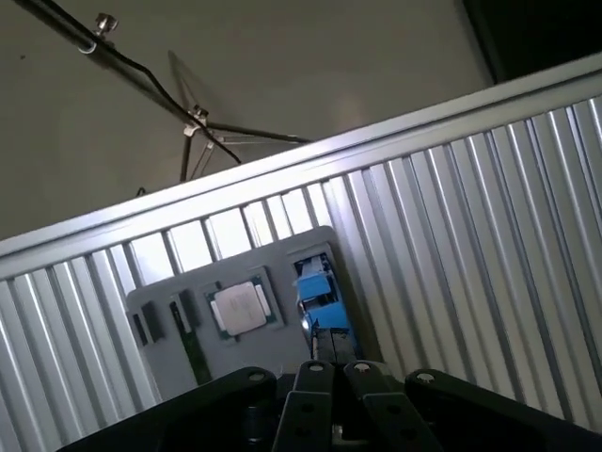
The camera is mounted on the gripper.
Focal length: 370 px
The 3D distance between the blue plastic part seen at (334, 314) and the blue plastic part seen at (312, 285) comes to 1.0 in.
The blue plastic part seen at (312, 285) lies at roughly 8.6 in from the camera.
